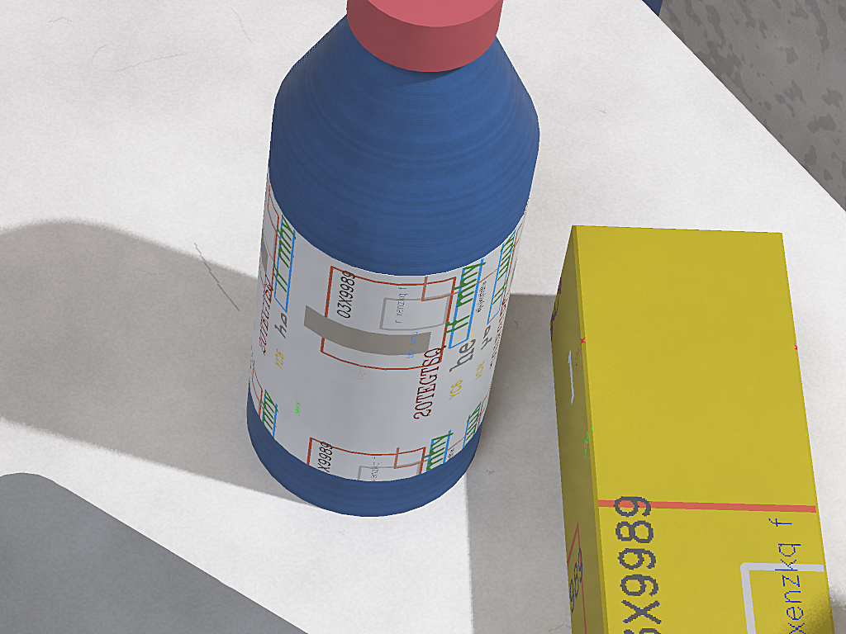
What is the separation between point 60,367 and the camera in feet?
2.247

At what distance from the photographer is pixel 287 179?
592 mm

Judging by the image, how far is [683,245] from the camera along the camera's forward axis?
0.673 metres

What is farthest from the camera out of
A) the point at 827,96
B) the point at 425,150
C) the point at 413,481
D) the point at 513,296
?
the point at 827,96

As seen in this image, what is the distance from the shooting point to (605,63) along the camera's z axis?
2.487 ft

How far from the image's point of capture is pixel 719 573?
24.45 inches

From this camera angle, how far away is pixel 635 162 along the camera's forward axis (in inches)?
29.11

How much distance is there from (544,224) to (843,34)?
363mm

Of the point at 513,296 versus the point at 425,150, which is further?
the point at 513,296

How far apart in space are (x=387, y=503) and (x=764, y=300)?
9.7 cm

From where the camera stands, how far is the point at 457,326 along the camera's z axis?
616mm

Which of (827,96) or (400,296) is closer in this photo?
(400,296)

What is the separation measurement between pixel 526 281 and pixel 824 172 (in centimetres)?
41.6

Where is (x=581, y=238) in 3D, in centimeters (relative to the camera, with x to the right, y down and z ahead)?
(3.6, -1.8, 67.1)

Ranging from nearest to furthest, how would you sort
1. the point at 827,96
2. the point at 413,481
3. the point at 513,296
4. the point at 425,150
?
the point at 425,150 < the point at 413,481 < the point at 513,296 < the point at 827,96

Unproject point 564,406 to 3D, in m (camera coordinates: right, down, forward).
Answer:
(0.033, 0.021, 0.677)

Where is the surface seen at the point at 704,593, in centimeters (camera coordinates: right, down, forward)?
(5.9, 5.8, 61.8)

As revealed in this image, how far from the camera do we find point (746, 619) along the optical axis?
0.615 meters

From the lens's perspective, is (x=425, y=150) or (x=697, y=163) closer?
(x=425, y=150)

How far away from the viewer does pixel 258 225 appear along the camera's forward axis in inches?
28.17

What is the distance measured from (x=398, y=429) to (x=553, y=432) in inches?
2.33

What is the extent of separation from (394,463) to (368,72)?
0.114m

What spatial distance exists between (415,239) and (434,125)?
1.01 inches
